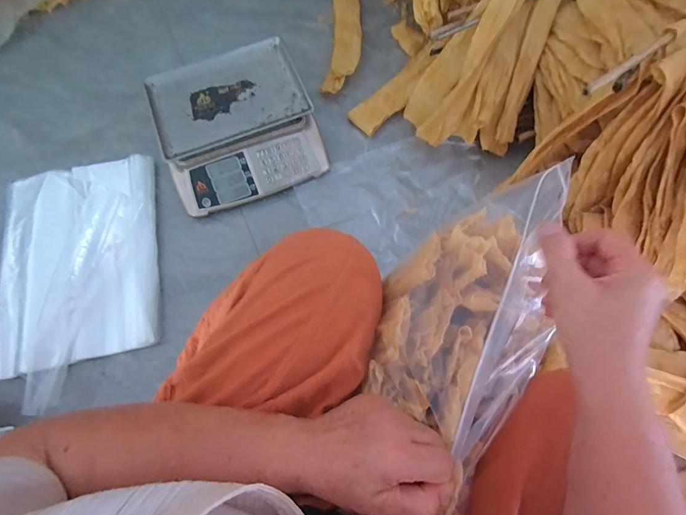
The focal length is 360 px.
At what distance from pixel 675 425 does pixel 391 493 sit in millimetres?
669

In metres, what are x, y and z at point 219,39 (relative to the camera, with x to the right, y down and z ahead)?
(-0.361, -0.636, 1.040)

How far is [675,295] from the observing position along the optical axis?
687mm

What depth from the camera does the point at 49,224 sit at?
78.0 cm

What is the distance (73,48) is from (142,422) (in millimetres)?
1126

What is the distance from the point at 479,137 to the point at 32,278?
100.7cm

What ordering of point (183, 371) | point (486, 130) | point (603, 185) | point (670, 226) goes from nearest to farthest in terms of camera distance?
point (183, 371), point (670, 226), point (603, 185), point (486, 130)

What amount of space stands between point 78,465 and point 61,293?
57.8 cm

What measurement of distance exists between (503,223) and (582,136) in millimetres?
432

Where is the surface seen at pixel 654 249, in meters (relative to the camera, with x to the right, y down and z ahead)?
(0.570, -0.014, 0.663)

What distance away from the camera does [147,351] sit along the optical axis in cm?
73.8

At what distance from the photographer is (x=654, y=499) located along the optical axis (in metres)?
0.211

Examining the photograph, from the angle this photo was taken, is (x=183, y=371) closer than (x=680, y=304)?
Yes

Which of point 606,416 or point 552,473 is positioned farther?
point 552,473

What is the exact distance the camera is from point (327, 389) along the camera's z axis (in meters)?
0.341

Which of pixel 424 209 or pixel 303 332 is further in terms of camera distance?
pixel 424 209

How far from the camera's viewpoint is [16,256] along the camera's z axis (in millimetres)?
771

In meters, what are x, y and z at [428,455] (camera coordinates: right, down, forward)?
(0.062, 0.144, 0.263)

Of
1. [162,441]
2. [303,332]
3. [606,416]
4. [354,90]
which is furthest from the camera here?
[354,90]

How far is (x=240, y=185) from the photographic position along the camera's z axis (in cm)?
79.8

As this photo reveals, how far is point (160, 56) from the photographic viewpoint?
1.001 m

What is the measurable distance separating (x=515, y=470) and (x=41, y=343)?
2.738 feet

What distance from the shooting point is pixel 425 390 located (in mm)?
346
